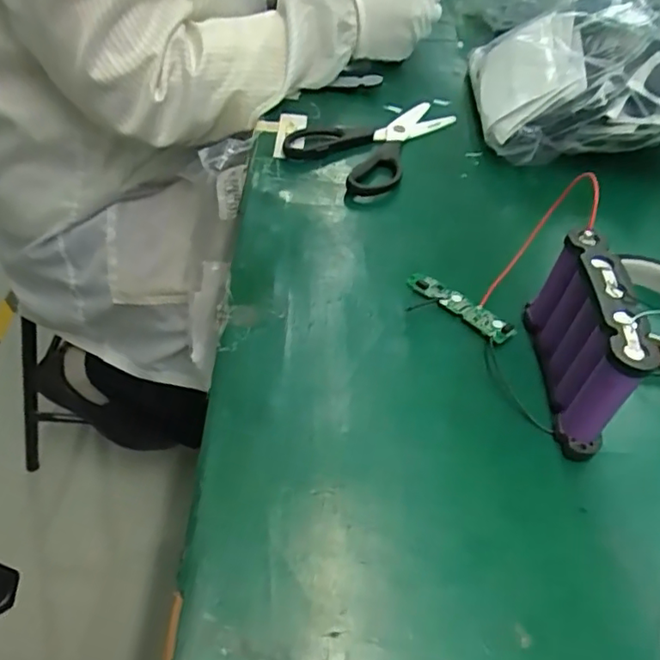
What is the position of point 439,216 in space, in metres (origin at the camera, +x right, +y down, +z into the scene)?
(0.092, -0.095, 0.496)

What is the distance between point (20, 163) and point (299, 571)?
1.945 ft

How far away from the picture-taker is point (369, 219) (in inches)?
19.10

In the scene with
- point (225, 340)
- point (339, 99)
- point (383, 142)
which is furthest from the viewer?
point (339, 99)

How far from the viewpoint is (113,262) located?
0.722m

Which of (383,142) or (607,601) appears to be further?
(383,142)

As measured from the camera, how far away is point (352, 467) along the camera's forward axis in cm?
32.2

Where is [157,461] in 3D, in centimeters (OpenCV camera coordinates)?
(-33.4, 25.4, 114.2)

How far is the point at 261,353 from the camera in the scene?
36.8 centimetres

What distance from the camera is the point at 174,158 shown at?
23.88 inches

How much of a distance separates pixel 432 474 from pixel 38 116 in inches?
22.70

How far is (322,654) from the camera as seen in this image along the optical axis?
10.01 inches

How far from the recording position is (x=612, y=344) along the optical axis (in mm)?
292

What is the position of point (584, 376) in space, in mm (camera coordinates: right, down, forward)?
(139, 26, 321)

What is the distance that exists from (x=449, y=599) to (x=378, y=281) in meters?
0.218

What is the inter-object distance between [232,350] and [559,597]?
223 millimetres

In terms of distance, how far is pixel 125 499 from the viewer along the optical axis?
3.722ft

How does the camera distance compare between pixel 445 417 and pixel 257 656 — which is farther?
pixel 445 417

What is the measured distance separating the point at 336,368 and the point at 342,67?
0.420 meters

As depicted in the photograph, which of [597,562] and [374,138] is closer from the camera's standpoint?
[597,562]

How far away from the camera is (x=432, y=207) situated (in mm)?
502

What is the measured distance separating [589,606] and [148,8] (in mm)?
539

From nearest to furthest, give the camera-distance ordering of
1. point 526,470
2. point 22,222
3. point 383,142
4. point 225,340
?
point 526,470 → point 225,340 → point 383,142 → point 22,222
